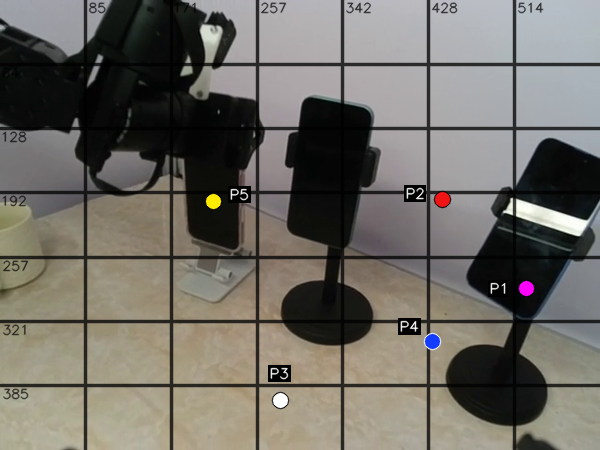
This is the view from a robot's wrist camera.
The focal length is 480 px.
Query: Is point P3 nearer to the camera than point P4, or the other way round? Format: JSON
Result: {"result": "point P3"}
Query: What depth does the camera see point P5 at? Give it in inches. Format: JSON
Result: {"result_in": 21.1}
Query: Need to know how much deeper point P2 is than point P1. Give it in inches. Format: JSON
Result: {"result_in": 11.4}
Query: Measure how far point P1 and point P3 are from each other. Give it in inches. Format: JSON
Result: {"result_in": 9.9}
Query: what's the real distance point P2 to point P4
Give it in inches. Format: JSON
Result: {"result_in": 8.1}
